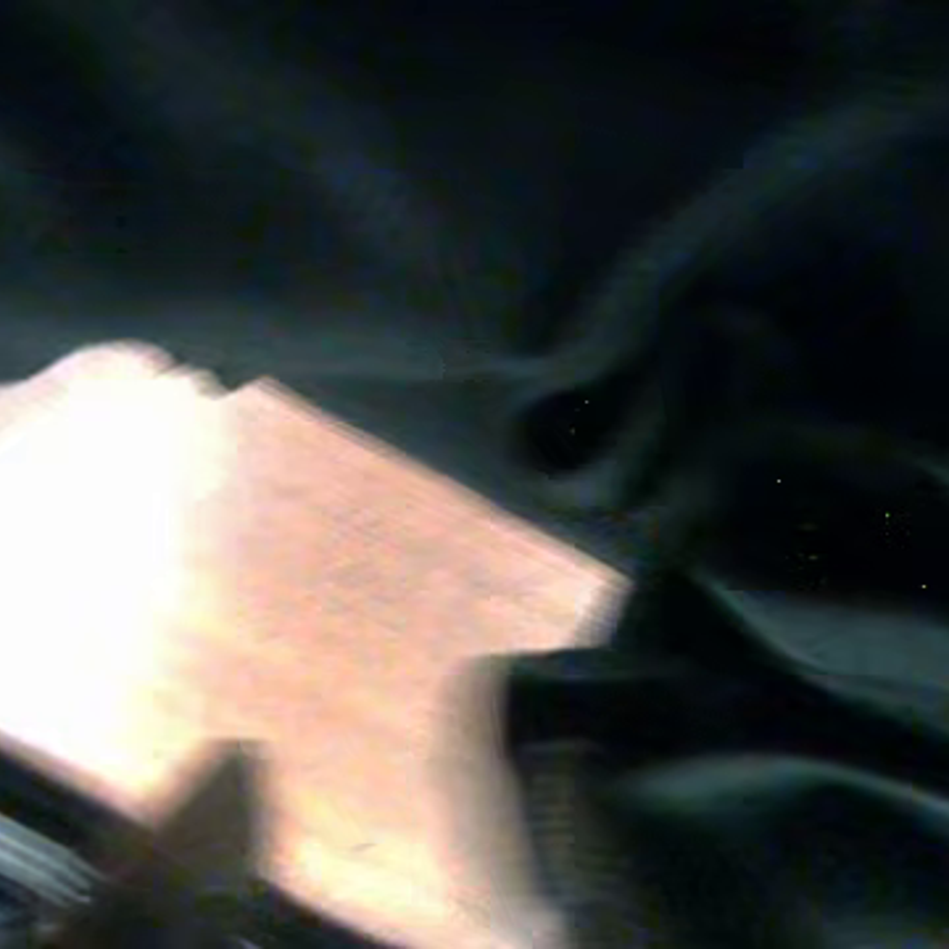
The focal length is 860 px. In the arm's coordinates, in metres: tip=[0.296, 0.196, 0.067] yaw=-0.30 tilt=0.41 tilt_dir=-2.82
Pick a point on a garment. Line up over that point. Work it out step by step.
Garment: pixel (409, 175)
Where the gripper would land: (543, 420)
Offset right in the image ≈ -0.012 m
Offset up in the image ≈ 0.055 m
Image right, in the arm's axes = (cos(yaw), sin(yaw)) = (cos(-0.30), sin(-0.30)) = (0.955, -0.296)
Image up, in the arm's axes = (-sin(yaw), cos(yaw)) = (0.296, 0.955)
Move = offset right × image right + offset up × image up = -0.012 × (0.955, -0.296) + 0.055 × (0.296, 0.955) = (0.005, 0.056) m
Goal = tip + move = (0.296, 0.196) + (0.005, 0.056) = (0.301, 0.252) m
Distance to move = √(0.005² + 0.056²) = 0.056 m
Lined up before moving (within 0.02 m)? 0.056 ≥ 0.02, so no
